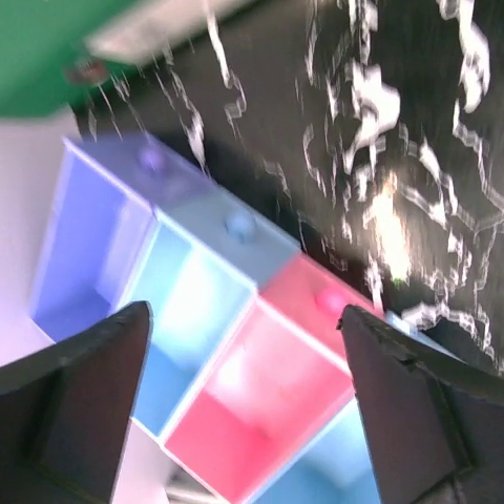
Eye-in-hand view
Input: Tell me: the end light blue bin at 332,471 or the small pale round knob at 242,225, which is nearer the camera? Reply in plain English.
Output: Looks like the small pale round knob.
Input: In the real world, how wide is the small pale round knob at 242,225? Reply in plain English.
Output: That'd be about 19 millimeters.
